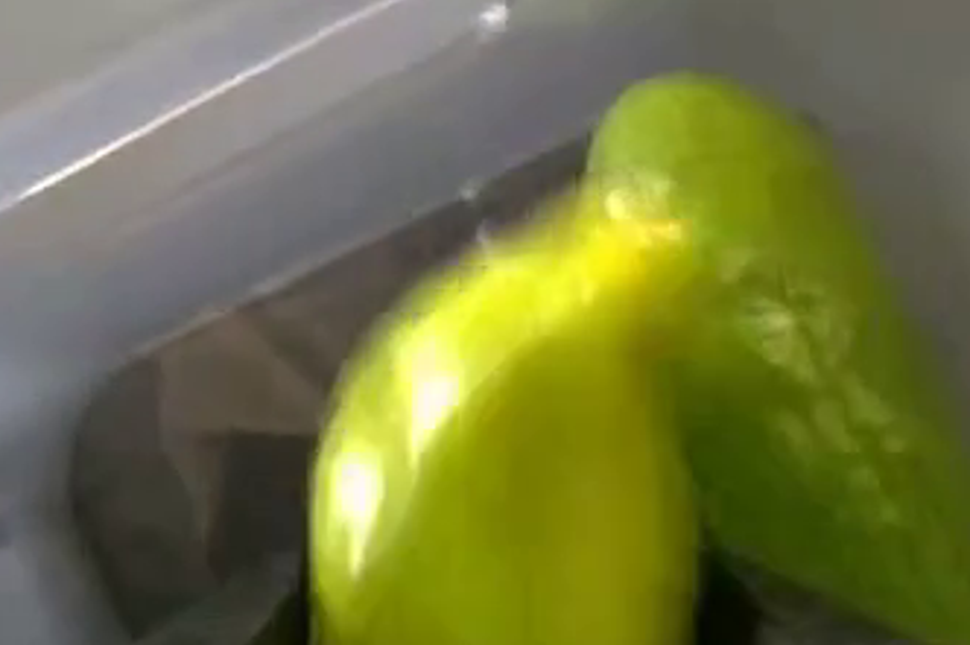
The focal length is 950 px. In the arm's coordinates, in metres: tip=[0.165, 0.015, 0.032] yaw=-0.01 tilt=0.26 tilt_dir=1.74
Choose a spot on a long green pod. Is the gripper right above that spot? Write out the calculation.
Long green pod: at (498, 620)
Going straight down, the gripper lands at: (507, 592)
Gap right in the picture ≈ -0.002 m
Gap up in the picture ≈ 0.003 m
Picture right, in the arm's axes = (cos(yaw), sin(yaw)) = (cos(-0.01), sin(-0.01)) = (1.000, -0.010)
Picture up, in the arm's axes = (-sin(yaw), cos(yaw)) = (0.010, 1.000)
Move = gap right · picture right + gap up · picture up = -0.002 · (1.000, -0.010) + 0.003 · (0.010, 1.000) = (-0.002, 0.003) m
Goal = tip + move = (0.165, 0.015) + (-0.002, 0.003) = (0.163, 0.018) m
Length of the move = √((-0.002)² + 0.003²) = 0.004 m
Lined up (within 0.02 m)? 0.004 < 0.02, so yes
